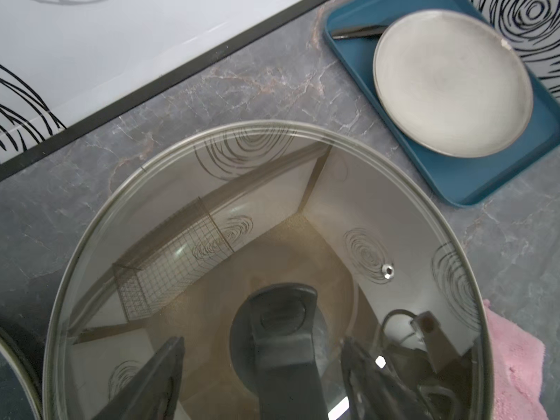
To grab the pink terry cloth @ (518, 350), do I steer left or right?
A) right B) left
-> A) right
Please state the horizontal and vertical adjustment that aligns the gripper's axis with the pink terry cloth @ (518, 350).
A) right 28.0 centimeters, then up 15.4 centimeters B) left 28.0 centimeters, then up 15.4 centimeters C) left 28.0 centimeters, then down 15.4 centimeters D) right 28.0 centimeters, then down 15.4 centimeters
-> D) right 28.0 centimeters, then down 15.4 centimeters
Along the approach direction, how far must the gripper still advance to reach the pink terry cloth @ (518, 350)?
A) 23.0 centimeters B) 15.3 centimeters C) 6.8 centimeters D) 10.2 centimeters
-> D) 10.2 centimeters
